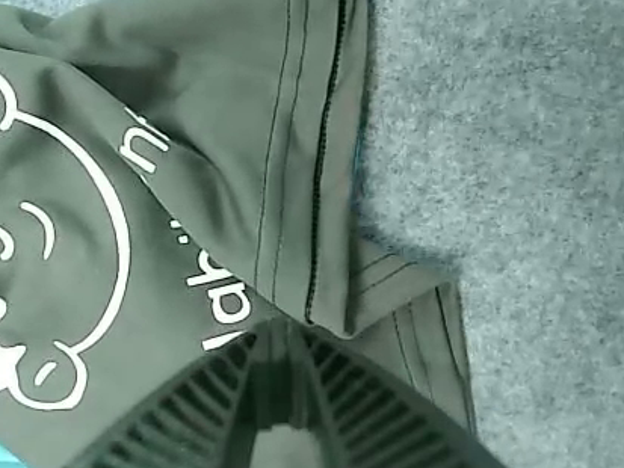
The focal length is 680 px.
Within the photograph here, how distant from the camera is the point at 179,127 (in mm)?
239

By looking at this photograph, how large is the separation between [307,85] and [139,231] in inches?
3.05

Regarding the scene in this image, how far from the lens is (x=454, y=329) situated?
253mm

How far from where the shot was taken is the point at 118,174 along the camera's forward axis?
232 millimetres

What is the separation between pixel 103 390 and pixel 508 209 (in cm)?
15.8

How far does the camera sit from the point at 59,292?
230mm

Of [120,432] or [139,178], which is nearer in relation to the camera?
[120,432]

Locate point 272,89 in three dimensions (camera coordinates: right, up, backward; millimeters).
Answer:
(-14, 51, -241)

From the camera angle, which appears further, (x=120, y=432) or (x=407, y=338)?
(x=407, y=338)

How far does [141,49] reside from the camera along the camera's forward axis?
0.239 m

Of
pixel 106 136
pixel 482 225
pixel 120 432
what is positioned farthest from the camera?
pixel 482 225

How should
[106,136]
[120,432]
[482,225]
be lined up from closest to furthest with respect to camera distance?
[120,432], [106,136], [482,225]

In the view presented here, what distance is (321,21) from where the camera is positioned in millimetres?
238

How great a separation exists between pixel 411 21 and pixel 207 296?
12.1 centimetres

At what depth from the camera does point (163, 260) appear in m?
0.234

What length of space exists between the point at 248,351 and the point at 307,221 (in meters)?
0.107

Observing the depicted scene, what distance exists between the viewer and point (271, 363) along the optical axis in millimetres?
121

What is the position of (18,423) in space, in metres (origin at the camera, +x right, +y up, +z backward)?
(-0.105, -0.068, -0.247)

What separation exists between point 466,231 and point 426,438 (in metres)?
0.162

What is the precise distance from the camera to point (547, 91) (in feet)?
0.793

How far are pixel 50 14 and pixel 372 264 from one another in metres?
0.151

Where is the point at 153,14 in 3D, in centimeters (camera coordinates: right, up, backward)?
(-5.5, 7.6, -23.7)
